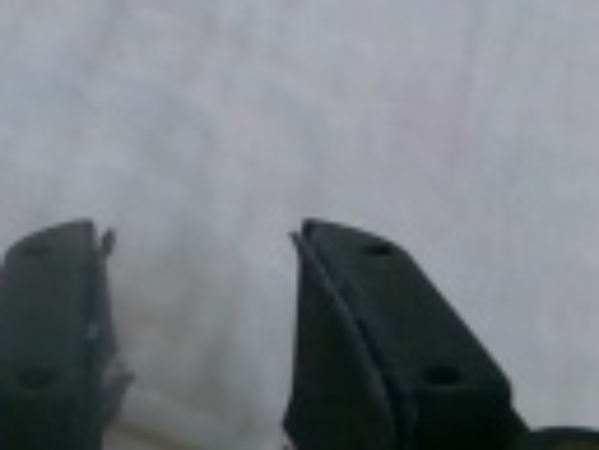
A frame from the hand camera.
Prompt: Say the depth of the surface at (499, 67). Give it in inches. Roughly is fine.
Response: Around 7 in.

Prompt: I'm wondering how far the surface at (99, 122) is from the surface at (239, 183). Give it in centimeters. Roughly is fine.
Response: 2 cm or so.

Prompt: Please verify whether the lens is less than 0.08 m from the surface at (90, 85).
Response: no

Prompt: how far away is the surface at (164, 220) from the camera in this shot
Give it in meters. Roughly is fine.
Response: About 0.14 m.

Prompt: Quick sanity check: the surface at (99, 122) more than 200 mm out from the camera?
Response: no

